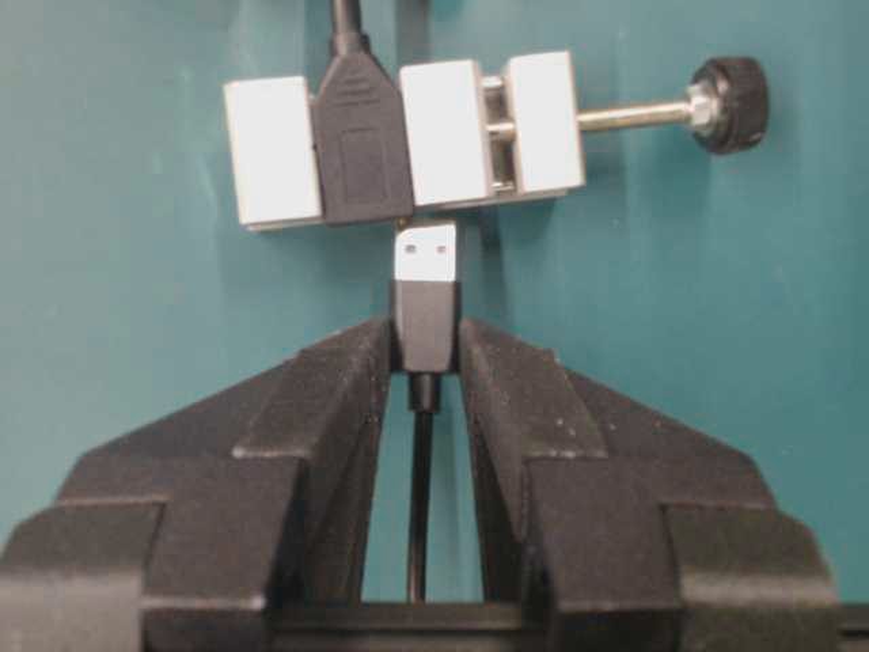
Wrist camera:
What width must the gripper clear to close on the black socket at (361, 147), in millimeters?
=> Looks like 17 millimeters.
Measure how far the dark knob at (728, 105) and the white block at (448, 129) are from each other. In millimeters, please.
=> It comes to 56 millimeters.
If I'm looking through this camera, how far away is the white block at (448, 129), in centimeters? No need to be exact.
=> About 17 centimeters.
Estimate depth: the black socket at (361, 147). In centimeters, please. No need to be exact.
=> The camera is 16 centimeters from the black socket at (361, 147).
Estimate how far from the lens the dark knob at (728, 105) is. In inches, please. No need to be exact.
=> Around 7 inches.
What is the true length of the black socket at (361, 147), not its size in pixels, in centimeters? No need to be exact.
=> Best guess, 4 centimeters.
